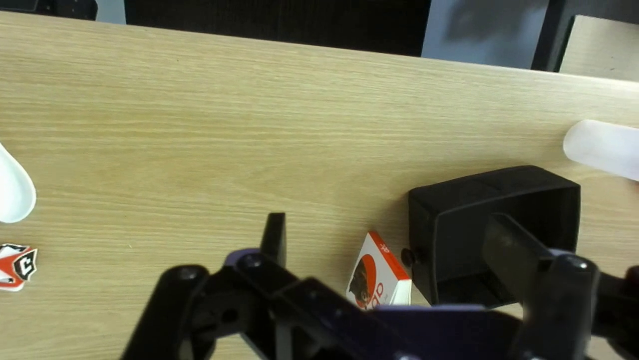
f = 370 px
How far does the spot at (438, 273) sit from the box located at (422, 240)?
Around 9.5 centimetres

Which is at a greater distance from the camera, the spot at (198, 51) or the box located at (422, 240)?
The box located at (422, 240)

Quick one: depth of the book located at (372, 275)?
Around 40.5 centimetres

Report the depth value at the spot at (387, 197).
Around 43.3 centimetres

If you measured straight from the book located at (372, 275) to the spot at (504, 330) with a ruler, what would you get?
Around 32.4 centimetres

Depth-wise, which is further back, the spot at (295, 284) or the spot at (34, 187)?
The spot at (34, 187)

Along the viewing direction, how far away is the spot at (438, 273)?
Around 47.2 centimetres

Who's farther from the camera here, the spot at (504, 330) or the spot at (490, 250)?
The spot at (490, 250)

